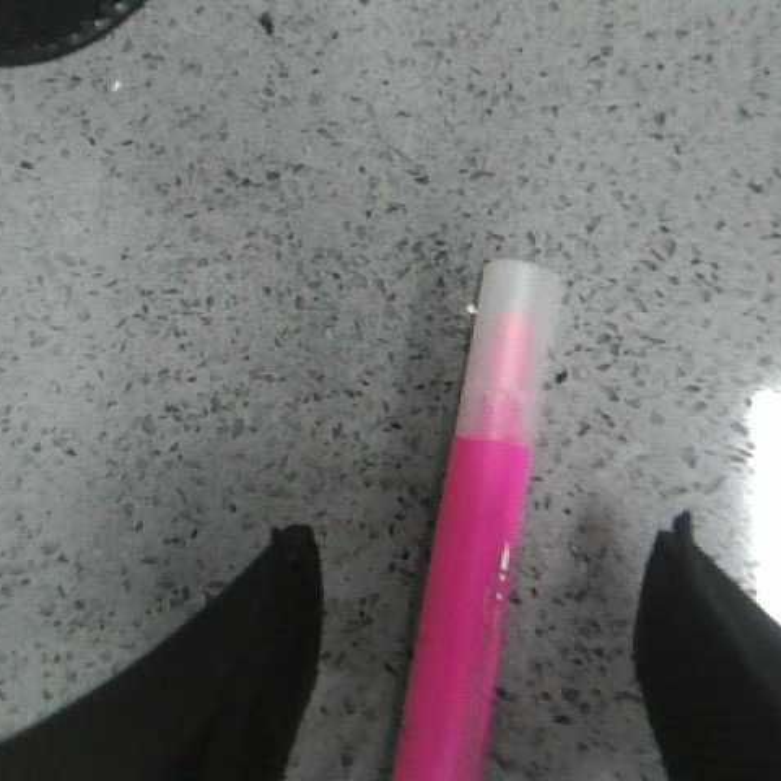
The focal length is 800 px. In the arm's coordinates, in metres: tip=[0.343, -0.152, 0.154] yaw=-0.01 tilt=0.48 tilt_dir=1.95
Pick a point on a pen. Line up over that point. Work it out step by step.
Pen: pixel (487, 488)
Going straight down, the gripper lands at: (510, 553)
Gap right in the picture ≈ -0.004 m
Gap up in the picture ≈ 0.011 m
Picture right, in the arm's axes = (cos(yaw), sin(yaw)) = (cos(-0.01), sin(-0.01)) = (1.000, -0.010)
Picture up, in the arm's axes = (-sin(yaw), cos(yaw)) = (0.010, 1.000)
Move = gap right × picture right + gap up × picture up = -0.004 × (1.000, -0.010) + 0.011 × (0.010, 1.000) = (-0.004, 0.011) m
Goal = tip + move = (0.343, -0.152) + (-0.004, 0.011) = (0.339, -0.141) m
Length of the move = √((-0.004)² + 0.011²) = 0.012 m
Lined up already (within 0.02 m)? 0.012 < 0.02, so yes
